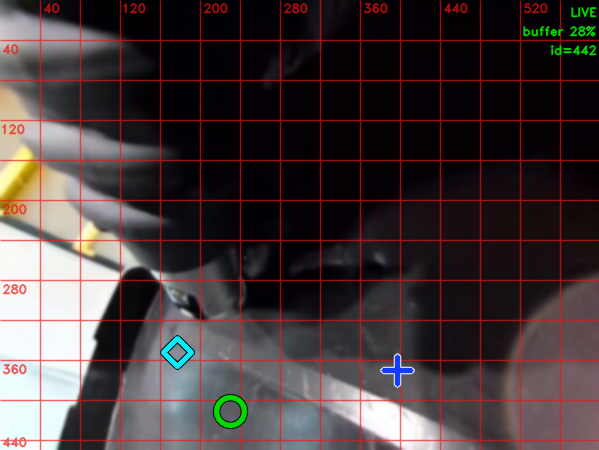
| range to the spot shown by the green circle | 0.090 meters |
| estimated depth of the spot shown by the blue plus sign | 0.062 meters |
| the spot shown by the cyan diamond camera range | 0.120 meters |
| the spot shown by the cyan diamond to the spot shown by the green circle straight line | 0.042 meters |
